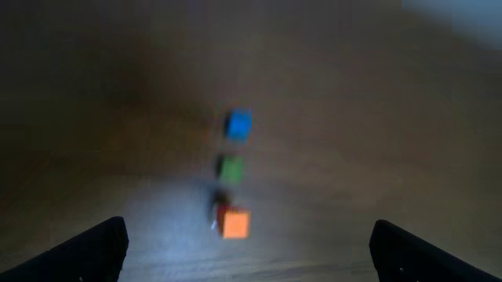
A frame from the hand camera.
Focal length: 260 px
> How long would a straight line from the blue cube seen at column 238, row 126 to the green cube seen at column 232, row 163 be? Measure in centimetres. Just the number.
5.4
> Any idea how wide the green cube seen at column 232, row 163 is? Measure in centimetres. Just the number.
3.3
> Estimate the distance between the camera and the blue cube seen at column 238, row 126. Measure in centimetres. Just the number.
35.4
